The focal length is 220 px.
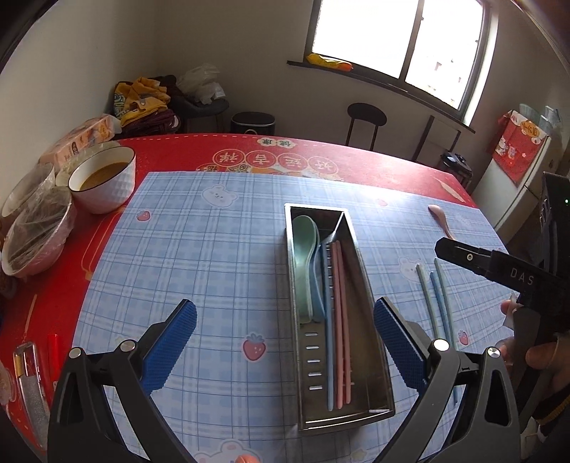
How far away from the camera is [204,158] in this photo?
44.6cm

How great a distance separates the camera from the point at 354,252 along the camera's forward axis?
27.5 centimetres

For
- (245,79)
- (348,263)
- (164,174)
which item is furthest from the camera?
(245,79)

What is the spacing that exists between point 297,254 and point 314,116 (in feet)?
3.75

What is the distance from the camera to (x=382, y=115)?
3.425 feet

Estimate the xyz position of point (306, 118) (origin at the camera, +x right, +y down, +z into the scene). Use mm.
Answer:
(137, -693, 1151)

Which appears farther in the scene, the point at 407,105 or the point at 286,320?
the point at 407,105

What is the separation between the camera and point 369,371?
195mm

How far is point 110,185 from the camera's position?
26.3cm

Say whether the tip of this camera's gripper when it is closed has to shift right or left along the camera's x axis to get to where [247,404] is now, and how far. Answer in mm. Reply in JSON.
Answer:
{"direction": "left", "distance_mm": 35}

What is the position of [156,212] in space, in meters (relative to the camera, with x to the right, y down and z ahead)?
(-0.211, -0.041, 0.320)

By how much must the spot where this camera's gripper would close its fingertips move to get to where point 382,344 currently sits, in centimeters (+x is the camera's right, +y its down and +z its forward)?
(10.1, 7.5, 5.6)

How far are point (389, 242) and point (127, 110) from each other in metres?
0.90

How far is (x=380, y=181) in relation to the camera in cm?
48.6

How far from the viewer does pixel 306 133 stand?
3.997ft

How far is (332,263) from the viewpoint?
0.30 meters

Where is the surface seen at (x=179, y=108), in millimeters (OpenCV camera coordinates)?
(-452, -559, 757)

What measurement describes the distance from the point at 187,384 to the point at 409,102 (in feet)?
5.36

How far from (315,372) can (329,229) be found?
0.21 m

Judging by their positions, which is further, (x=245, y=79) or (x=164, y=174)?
(x=245, y=79)

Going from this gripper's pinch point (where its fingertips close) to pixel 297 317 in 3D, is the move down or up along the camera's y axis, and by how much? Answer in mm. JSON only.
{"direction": "down", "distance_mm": 43}

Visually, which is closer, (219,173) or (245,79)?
(219,173)

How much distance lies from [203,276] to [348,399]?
0.22 meters

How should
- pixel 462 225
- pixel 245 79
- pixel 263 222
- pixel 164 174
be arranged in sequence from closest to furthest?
pixel 263 222, pixel 164 174, pixel 462 225, pixel 245 79

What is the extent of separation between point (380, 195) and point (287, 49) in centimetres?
100.9

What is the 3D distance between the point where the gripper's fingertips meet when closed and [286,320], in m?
0.12

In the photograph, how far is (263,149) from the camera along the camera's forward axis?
50.0cm
